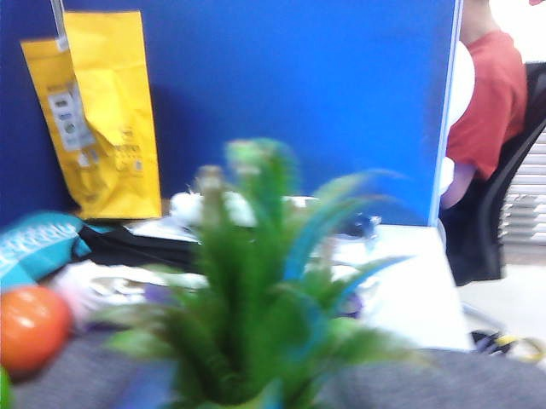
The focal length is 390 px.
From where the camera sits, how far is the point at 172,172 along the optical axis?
2.100 ft

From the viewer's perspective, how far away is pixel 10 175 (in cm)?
55.0

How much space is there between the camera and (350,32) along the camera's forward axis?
549 mm

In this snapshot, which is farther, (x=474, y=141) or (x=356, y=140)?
(x=474, y=141)

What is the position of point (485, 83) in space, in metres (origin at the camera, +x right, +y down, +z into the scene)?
(0.497, -0.297, 0.942)

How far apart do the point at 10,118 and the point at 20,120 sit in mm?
15

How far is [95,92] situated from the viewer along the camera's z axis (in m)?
0.506

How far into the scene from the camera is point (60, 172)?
0.630m

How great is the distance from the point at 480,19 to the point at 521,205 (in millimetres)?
1313

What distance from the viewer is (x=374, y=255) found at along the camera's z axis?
52.5cm

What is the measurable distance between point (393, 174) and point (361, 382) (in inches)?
15.27

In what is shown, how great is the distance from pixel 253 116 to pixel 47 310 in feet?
1.260

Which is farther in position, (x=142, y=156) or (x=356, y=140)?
(x=356, y=140)

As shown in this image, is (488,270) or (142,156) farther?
(488,270)

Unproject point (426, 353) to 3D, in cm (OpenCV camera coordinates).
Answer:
(12.4, 12.5, 32.9)

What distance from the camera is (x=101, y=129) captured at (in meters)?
0.508

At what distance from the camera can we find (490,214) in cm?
124.4

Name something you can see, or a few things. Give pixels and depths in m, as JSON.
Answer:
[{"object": "yellow packet", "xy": [102, 111], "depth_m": 0.508}, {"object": "orange fruit", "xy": [30, 327], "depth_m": 0.318}]
